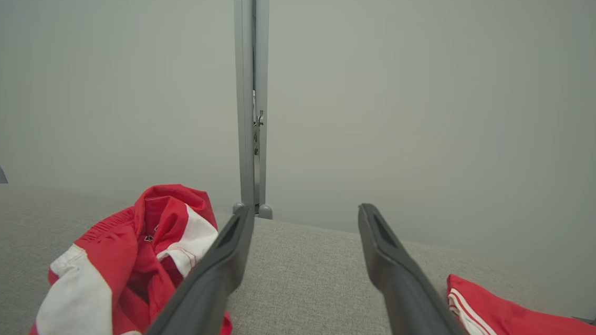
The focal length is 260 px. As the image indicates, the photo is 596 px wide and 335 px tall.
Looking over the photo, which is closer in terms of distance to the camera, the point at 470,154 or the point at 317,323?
the point at 317,323

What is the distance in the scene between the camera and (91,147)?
2.540ft

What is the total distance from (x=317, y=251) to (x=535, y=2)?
1.913 feet

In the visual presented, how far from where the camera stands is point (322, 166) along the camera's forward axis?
645mm

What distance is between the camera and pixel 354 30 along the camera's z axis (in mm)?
542

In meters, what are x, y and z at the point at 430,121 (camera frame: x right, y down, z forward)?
(0.283, -0.098, 0.557)

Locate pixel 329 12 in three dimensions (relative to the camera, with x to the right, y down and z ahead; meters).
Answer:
(0.063, -0.310, 0.544)

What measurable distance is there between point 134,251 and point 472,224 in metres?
0.682

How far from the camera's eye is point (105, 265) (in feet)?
0.504

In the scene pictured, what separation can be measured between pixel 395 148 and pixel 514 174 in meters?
0.261

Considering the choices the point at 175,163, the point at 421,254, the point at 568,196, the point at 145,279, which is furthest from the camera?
the point at 175,163

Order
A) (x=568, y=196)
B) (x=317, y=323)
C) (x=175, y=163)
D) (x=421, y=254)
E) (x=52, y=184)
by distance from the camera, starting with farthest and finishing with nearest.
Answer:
(x=52, y=184) → (x=175, y=163) → (x=568, y=196) → (x=421, y=254) → (x=317, y=323)

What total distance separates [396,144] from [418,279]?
0.560 m

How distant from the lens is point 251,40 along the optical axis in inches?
23.50

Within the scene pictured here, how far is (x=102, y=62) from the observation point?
68.1cm

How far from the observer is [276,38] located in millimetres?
582

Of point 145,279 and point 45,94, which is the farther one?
point 45,94

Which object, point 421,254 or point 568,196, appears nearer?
point 421,254

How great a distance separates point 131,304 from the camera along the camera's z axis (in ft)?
0.548

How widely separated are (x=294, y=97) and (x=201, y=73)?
8.97 inches

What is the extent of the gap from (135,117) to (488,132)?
33.56 inches

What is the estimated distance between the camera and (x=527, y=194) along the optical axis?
54.9 cm

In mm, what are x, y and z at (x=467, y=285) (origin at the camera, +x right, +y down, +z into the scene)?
(181, 126, 260)
